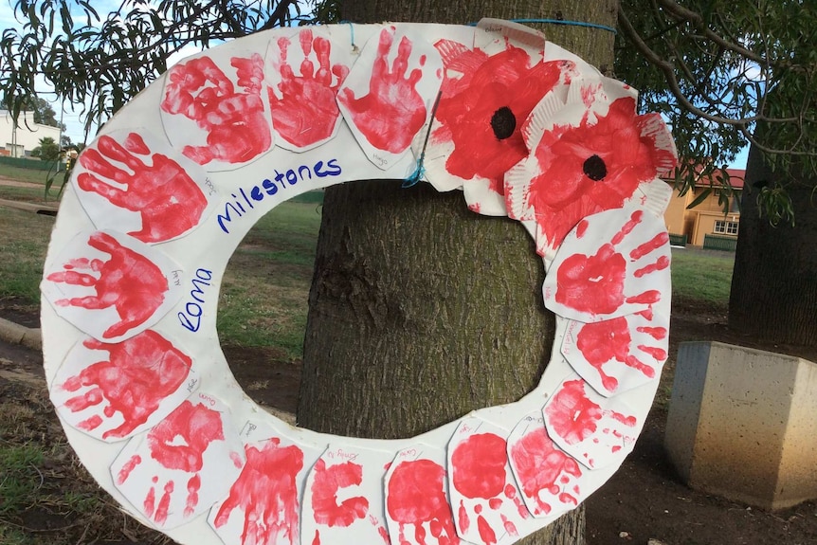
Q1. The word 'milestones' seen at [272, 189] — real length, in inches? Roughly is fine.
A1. ~5 in

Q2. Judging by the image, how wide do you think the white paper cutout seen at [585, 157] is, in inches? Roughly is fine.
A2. ~7 in

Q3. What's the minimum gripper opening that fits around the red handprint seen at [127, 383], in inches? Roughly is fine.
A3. ~4 in

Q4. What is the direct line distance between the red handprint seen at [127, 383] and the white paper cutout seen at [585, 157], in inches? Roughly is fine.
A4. ~21 in

